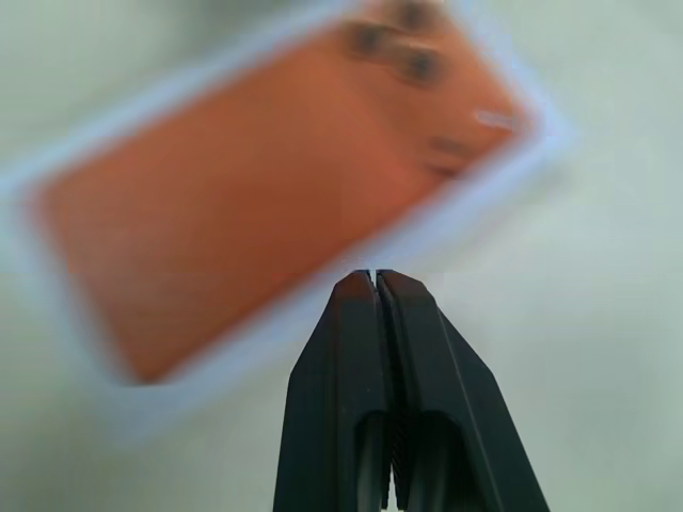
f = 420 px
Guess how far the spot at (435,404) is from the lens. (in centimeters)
6 cm.
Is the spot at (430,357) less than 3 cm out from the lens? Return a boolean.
False
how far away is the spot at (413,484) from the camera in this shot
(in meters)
0.06 m.
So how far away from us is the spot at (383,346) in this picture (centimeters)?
7 cm.
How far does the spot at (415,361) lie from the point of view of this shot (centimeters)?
6 cm.
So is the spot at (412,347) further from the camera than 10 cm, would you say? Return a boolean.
False
